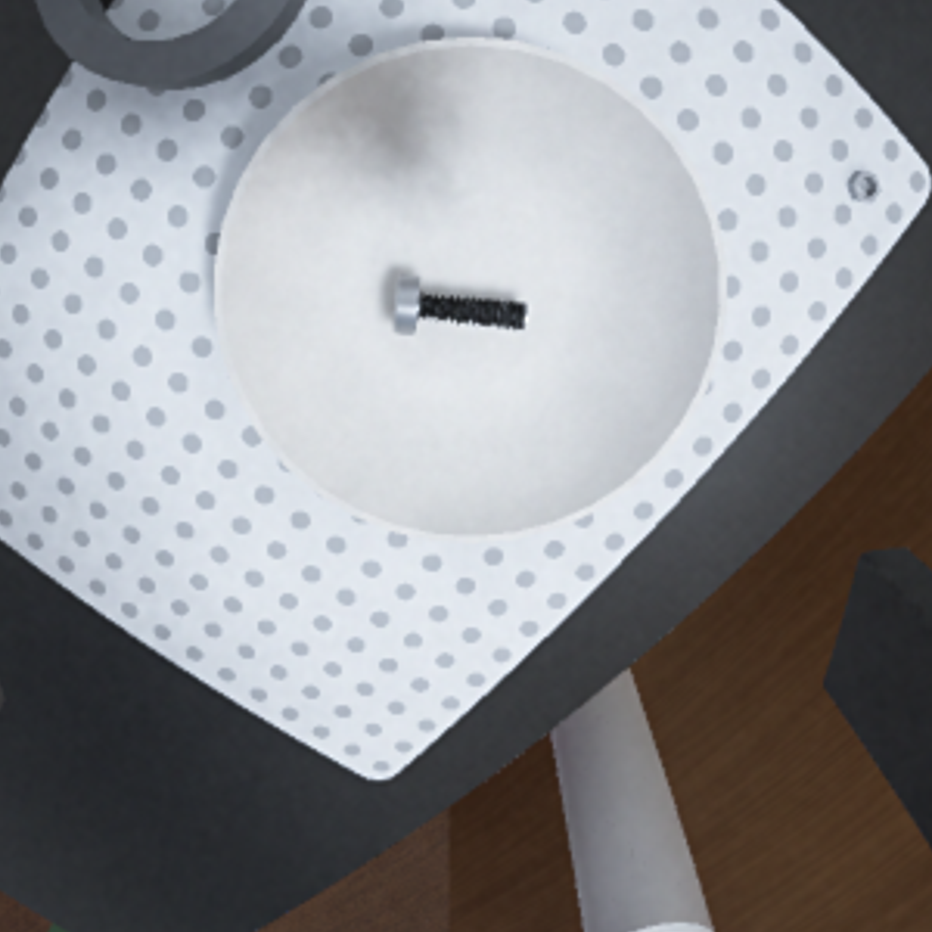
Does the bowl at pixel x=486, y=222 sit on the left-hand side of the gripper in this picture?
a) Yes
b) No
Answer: b)
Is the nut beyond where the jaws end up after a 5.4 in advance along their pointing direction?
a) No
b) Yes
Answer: b)
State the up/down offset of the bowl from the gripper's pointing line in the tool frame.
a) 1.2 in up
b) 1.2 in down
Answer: a)
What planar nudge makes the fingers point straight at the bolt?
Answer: 0.7 in to the right; 0.0 in up
